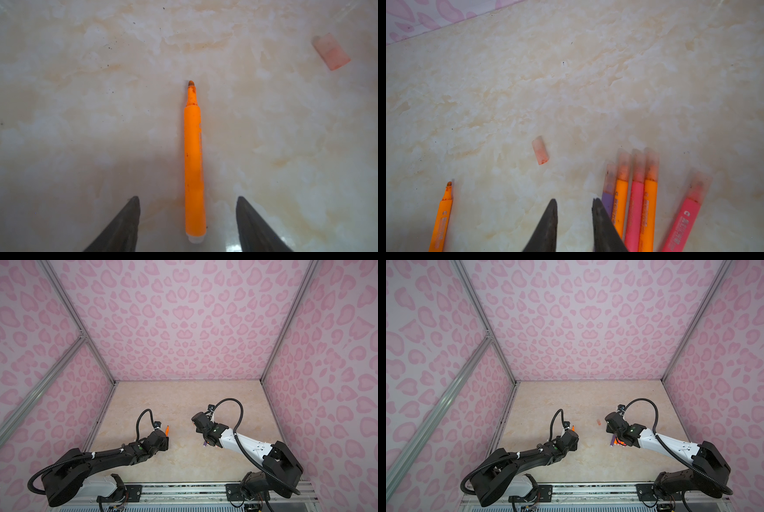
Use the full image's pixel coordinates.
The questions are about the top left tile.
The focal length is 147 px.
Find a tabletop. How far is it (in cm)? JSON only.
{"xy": [73, 104], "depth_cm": 13.7}
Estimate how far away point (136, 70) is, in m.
0.149
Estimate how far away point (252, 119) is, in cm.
14.3
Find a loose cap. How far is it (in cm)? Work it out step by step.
Location: (332, 53)
Opposite edges: (321, 37), (342, 66)
Size in the image = sqrt((342 - 321)^2 + (66 - 37)^2) = 36 px
Real size ≈ 3.7 cm
Depth = focal length * real size / size in the image = 147 * 3.7 / 36 = 15.1 cm
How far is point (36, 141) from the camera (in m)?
0.126
